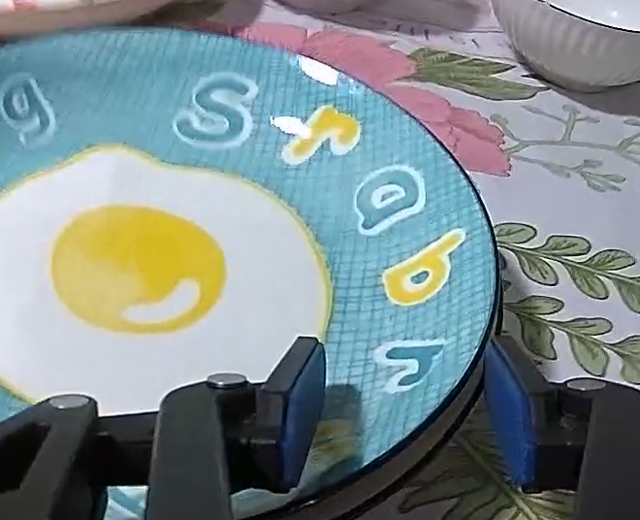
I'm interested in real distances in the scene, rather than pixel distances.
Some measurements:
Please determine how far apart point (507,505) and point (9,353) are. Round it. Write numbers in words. fourteen centimetres
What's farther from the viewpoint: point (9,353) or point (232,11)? point (232,11)
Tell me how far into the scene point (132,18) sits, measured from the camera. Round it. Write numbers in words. thirty-two centimetres
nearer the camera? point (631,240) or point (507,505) point (507,505)
